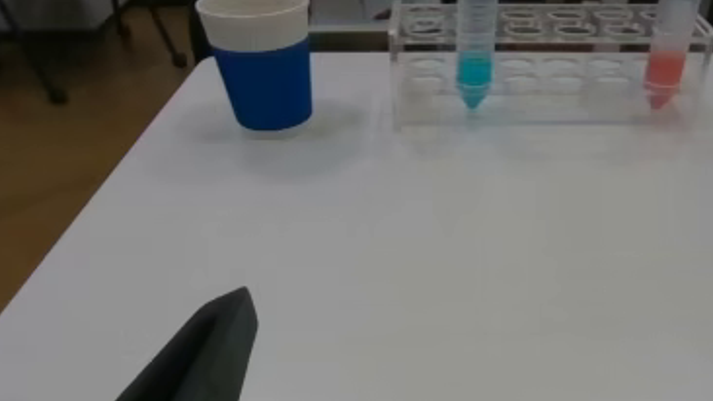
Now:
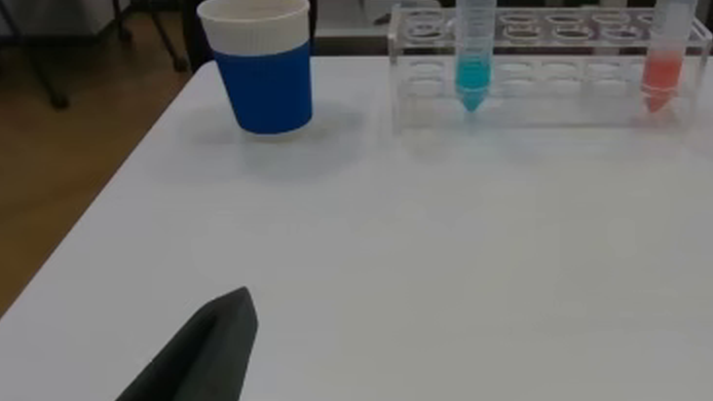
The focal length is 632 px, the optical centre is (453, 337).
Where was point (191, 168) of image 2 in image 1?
[190, 165]
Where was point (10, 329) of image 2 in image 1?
[7, 328]
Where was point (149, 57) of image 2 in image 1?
[147, 52]
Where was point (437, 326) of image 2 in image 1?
[438, 324]
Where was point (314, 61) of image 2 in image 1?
[314, 57]
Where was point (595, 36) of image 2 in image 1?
[597, 32]
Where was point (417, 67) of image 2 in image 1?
[418, 63]
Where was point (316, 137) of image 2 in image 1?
[316, 134]
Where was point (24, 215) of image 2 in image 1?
[22, 211]
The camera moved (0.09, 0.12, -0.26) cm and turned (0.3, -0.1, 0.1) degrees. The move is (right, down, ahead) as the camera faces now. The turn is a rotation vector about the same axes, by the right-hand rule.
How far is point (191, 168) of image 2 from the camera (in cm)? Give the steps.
In image 1: (190, 165)
Lens distortion: small
Corrected for the turn = (190, 165) rotated by (-0.3, 0.1, -0.1) degrees = (191, 169)
Parallax in y = 169 - 168 = 1 px, too small to triangulate
Depth by eye ~ 45.5 cm
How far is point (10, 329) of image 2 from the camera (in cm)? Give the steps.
In image 1: (7, 328)
Lens distortion: small
Corrected for the turn = (7, 328) rotated by (-0.3, 0.1, -0.1) degrees = (9, 332)
Parallax in y = 332 - 329 = 3 px, too small to triangulate
Depth by eye ~ 33.1 cm
